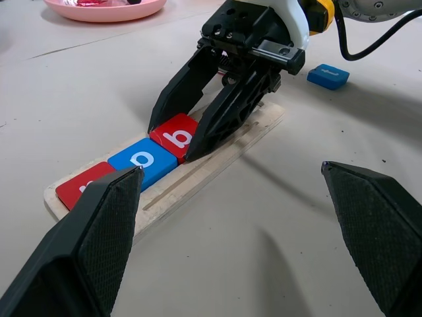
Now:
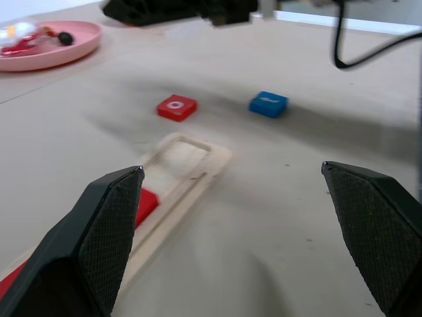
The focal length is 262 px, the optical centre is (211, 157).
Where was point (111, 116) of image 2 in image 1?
[173, 69]
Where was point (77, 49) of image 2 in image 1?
[141, 8]
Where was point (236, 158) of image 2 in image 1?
[291, 119]
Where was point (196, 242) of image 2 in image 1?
[248, 181]
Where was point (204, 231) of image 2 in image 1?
[257, 174]
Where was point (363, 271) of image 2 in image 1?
on the gripper
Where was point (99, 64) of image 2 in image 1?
[162, 24]
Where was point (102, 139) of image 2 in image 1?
hidden
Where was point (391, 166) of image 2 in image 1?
out of view
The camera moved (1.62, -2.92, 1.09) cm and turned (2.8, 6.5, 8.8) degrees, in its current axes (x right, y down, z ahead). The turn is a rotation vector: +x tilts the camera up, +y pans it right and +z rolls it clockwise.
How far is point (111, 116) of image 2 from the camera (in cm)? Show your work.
Same point in image 1: (173, 69)
Lens distortion: small
Without the rotation = (173, 69) rotated by (-2.8, -6.5, -8.8) degrees = (131, 90)
Disparity in y = 90 - 116 = -26 px
Pixels from centre = 90 - 157 = -67 px
Depth = (focal length × move down - pixels from centre × move ahead) / disparity = (262 × (-2.92) - (-67) × 1.09) / (-26) = (-765.04 - (-73.03)) / (-26) = -692.01 / (-26) = 26.6 cm
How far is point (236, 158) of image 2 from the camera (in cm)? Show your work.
Same point in image 1: (291, 119)
Lens distortion: small
Without the rotation = (291, 119) rotated by (-2.8, -6.5, -8.8) degrees = (254, 124)
Disparity in y = 124 - 158 = -34 px
Pixels from centre = 124 - 157 = -33 px
Depth = (focal length × move down - pixels from centre × move ahead) / disparity = (262 × (-2.92) - (-33) × 1.09) / (-34) = (-765.04 - (-35.97)) / (-34) = -729.07 / (-34) = 21.4 cm
